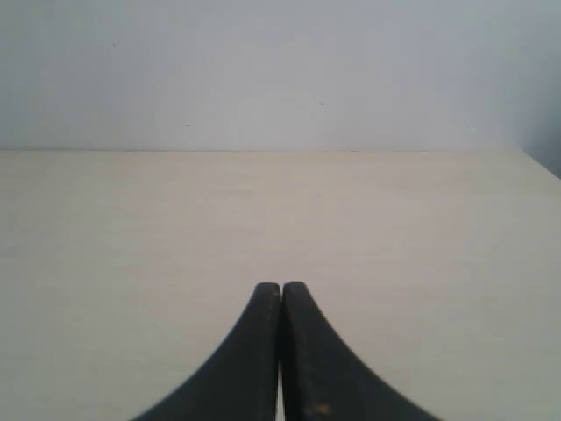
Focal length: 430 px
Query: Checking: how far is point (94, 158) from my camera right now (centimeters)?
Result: 65.2
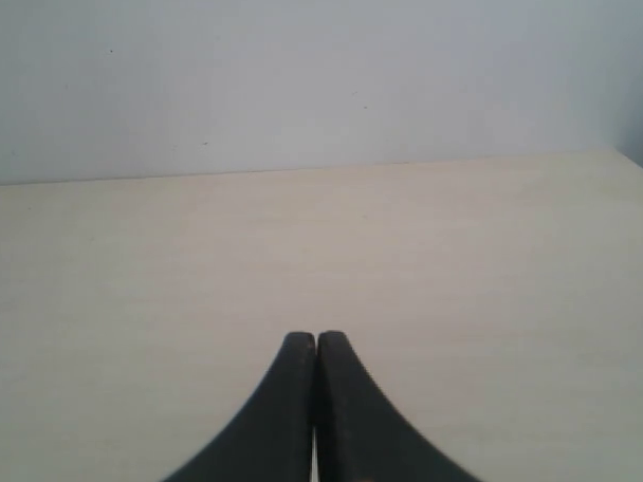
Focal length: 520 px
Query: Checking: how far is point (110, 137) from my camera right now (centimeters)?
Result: 64.1
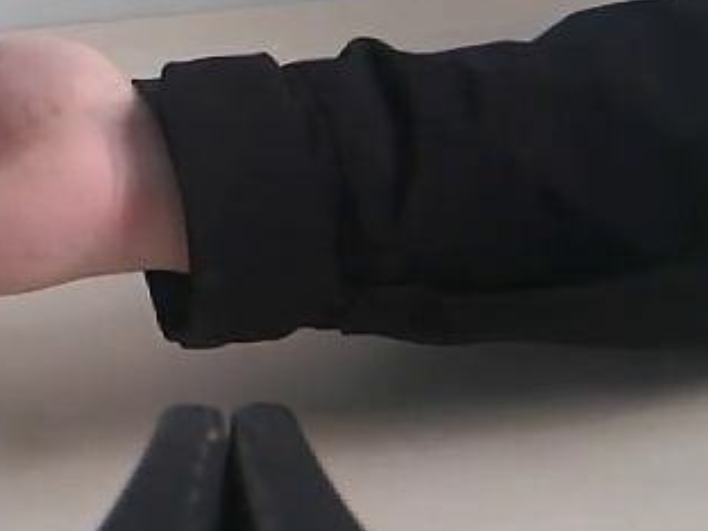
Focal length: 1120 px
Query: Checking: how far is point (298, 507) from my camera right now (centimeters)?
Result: 9.5
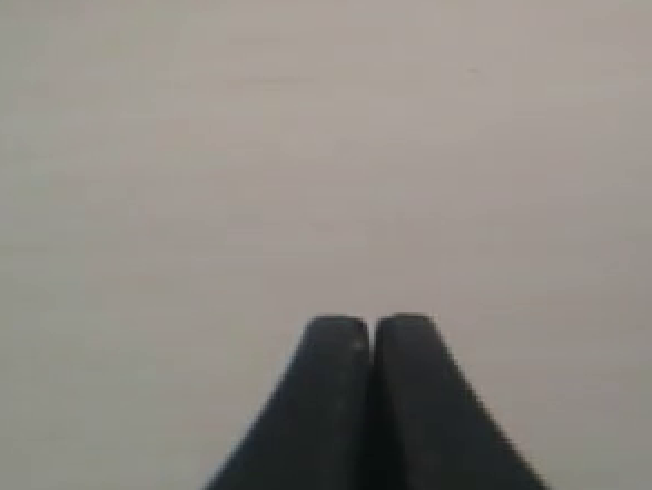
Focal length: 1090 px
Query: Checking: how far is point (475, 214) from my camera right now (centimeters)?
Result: 45.8
